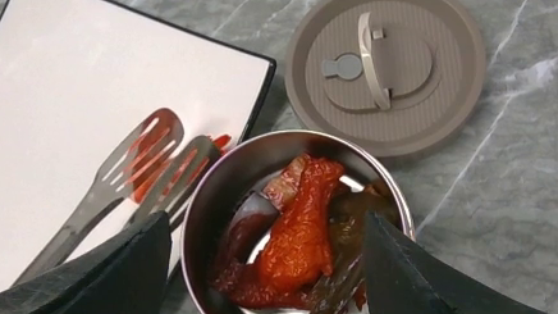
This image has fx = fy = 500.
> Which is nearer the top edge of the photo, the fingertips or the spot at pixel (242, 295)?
the fingertips
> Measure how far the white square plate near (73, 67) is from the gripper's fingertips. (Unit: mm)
249 mm
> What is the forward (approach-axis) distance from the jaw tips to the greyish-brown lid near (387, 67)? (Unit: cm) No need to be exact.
15 cm
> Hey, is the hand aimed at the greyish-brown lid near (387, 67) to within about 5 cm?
no
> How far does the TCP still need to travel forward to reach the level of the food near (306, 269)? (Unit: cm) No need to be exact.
3 cm
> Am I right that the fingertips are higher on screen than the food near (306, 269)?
yes
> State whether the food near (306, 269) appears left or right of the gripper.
right
